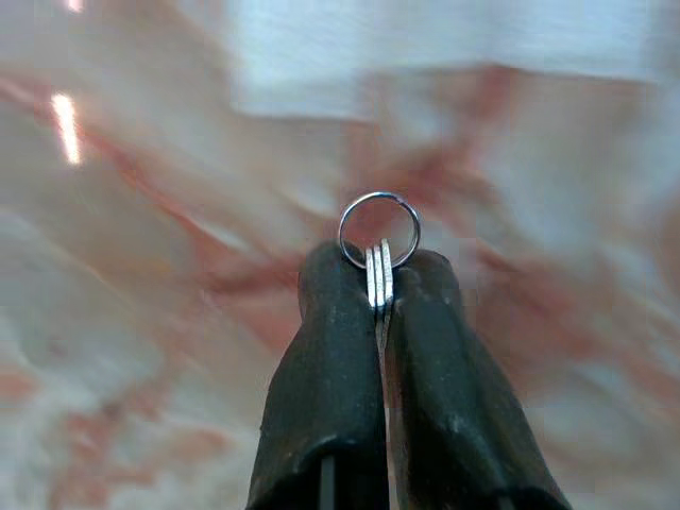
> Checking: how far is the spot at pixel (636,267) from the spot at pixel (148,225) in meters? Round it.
Roughly 0.14m in a straight line.
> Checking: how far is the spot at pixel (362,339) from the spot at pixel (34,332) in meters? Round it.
Roughly 0.14m in a straight line.
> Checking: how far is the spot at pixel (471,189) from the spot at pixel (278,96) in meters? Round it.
Roughly 0.05m in a straight line.
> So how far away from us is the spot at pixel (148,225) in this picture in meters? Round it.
Approximately 0.13m.
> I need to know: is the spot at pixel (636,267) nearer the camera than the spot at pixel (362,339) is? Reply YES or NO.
NO.
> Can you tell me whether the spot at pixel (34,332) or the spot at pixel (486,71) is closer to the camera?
The spot at pixel (486,71) is closest.
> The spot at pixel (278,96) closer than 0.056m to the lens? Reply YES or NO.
NO.
